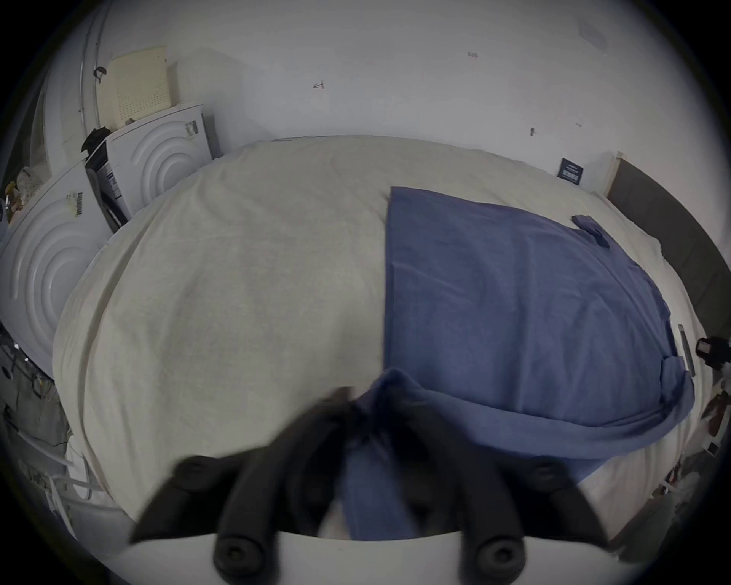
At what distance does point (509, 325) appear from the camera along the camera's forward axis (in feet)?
0.546

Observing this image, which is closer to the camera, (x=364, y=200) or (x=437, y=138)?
(x=364, y=200)

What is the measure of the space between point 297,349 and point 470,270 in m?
0.182

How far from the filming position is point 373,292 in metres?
0.191

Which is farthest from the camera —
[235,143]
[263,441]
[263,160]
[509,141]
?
[235,143]

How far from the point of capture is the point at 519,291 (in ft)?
0.619

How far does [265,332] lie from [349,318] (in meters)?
0.071

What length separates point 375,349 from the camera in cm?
15.7

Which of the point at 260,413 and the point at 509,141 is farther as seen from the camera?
the point at 509,141

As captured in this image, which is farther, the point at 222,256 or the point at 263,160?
the point at 263,160

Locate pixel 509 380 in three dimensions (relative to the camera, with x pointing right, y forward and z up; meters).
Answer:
(0.113, 0.137, -0.068)

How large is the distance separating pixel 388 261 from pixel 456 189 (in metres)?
0.248

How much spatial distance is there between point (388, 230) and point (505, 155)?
970 mm

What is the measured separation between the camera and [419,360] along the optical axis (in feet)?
0.490

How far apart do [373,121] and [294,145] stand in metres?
0.384

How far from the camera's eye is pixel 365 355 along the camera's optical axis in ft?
0.505

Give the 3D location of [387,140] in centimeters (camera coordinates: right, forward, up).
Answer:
(7.8, 66.1, 55.6)

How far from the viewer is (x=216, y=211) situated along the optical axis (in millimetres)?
305

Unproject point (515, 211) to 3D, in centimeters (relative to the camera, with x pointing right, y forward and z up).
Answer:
(25.8, 30.1, 14.1)

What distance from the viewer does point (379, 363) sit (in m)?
0.150

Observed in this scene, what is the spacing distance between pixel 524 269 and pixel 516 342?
0.350 feet

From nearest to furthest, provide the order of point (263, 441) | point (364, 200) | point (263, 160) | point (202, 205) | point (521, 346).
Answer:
1. point (263, 441)
2. point (521, 346)
3. point (364, 200)
4. point (202, 205)
5. point (263, 160)

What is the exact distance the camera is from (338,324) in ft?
0.560
